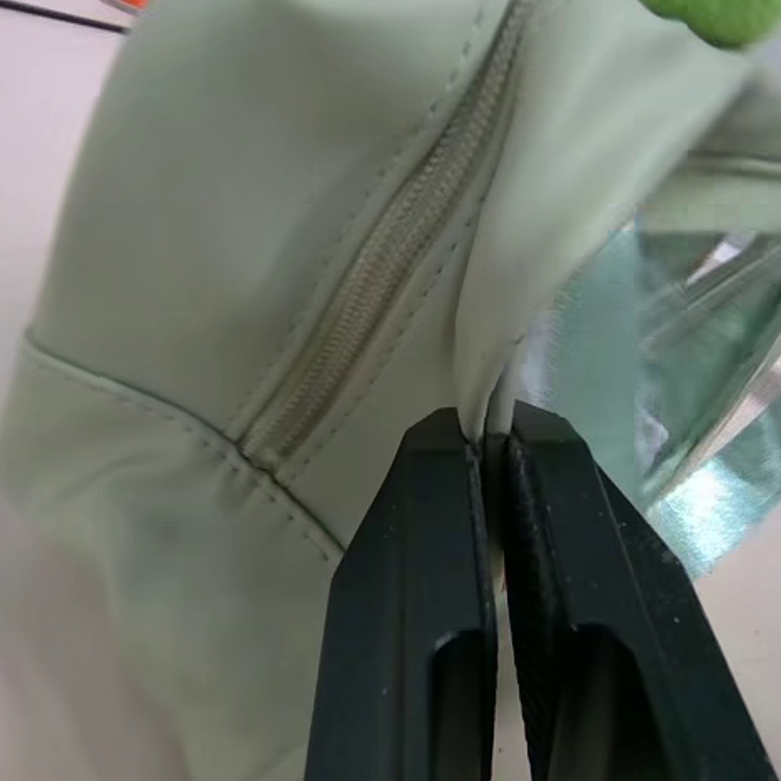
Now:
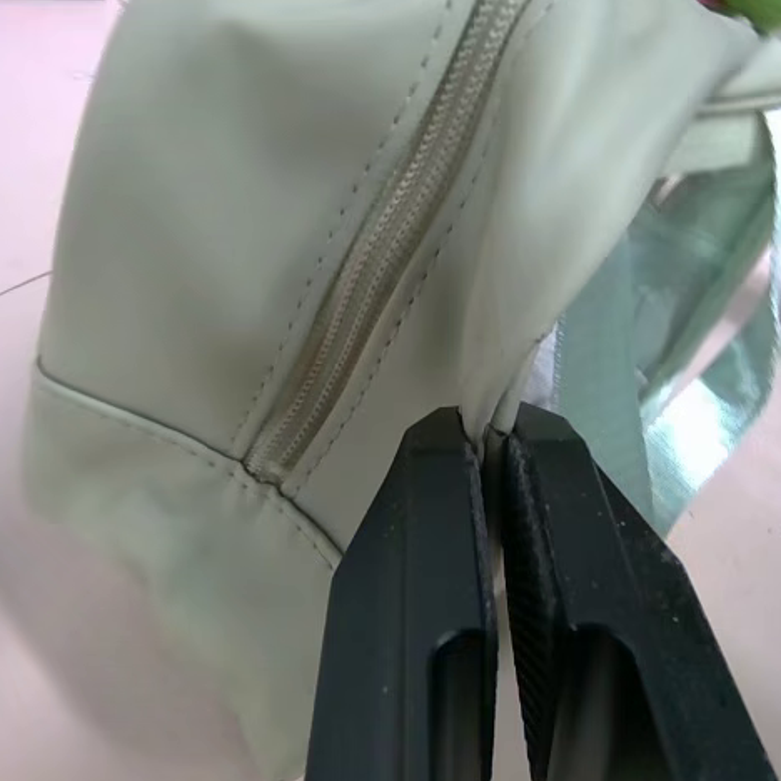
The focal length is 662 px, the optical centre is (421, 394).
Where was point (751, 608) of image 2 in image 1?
[771, 673]
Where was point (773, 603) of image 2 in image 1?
out of view
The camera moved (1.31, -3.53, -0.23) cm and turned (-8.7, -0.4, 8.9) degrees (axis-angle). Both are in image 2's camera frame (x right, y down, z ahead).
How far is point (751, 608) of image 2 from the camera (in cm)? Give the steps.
Same point in image 1: (771, 673)
Lens distortion: small
Without the rotation = (771, 673) rotated by (8.7, 0.4, -8.9) degrees = (791, 508)
Disparity in y = 508 − 608 = -100 px
Pixels from centre = 508 − 394 = 114 px
Depth = (focal length × move down − pixels from centre × move ahead) ÷ disparity = (662 × (-3.53) − 114 × (-0.23)) ÷ (-100) = (-2336.86 − (-26.22)) ÷ (-100) = -2310.64 ÷ (-100) = 23.1 cm
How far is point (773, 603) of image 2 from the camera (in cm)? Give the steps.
Same point in image 1: out of view, so can't triangulate
Depth ≈ 23.6 cm
